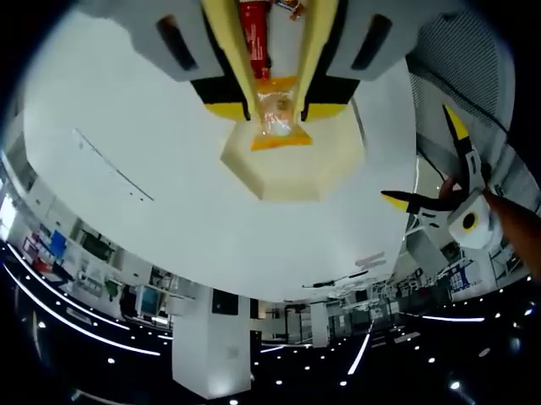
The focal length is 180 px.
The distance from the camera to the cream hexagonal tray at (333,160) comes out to 0.286 m.
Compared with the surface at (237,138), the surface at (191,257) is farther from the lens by 0.388 m.
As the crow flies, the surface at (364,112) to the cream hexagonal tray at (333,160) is 0.099 m.
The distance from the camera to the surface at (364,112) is 0.221 m.
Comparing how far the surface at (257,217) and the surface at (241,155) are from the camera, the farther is the surface at (257,217).
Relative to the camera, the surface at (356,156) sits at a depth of 0.256 m.
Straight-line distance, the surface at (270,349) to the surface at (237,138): 7.255 m.
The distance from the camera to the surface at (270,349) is 4.799 m.
